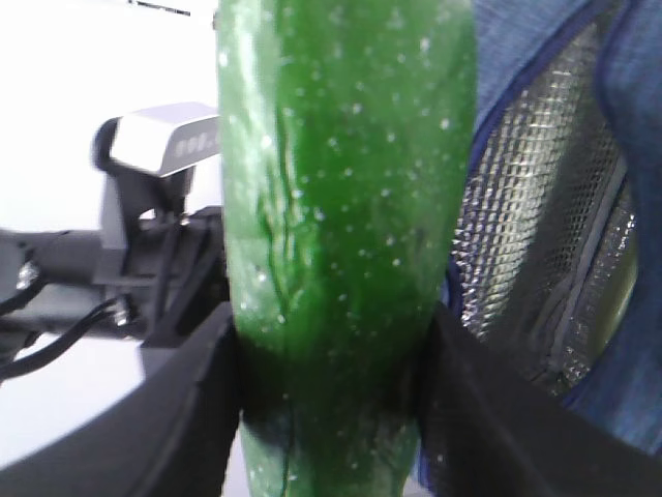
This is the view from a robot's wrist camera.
So how far away from us is point (219, 434) in this picture?
Answer:
About 9.4 centimeters.
How far is point (219, 434) located from point (468, 433)?
Answer:
Close to 4.5 centimeters.
ok so point (317, 349) and point (44, 120), which one is further away from the camera in this shot
Answer:
Point (44, 120) lies farther out.
Estimate how far from the lens point (577, 319) is.
Answer:
Roughly 33.3 centimeters.
Am I right that point (468, 433) is closer to the camera than point (41, 268), or not? Yes or no?
Answer:
yes
For this image, determine the depth of point (112, 418).
Answer:
Maybe 7.4 centimeters.
